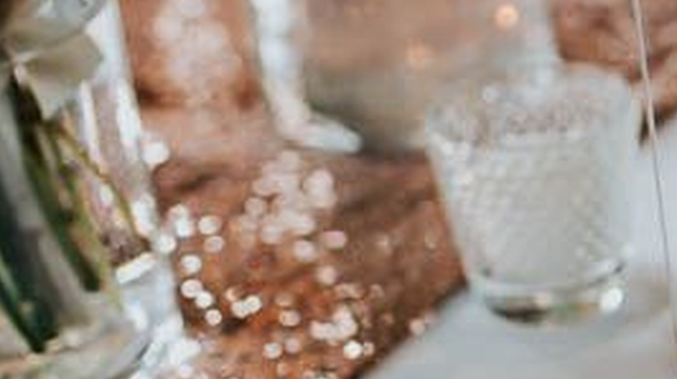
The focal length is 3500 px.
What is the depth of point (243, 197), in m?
0.921
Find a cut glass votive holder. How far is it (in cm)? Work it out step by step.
Pixel: (540, 189)
Edges: (530, 69), (551, 321)
Size in the image = sqrt((551 - 530)**2 + (321 - 69)**2) = 253 px
Physical size ~ 6.0 cm
Distance from the camera = focal length * physical size / size in the image = 3500 * 6.0 / 253 = 83.0 cm
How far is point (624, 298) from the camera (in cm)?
85.0
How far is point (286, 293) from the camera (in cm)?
86.7
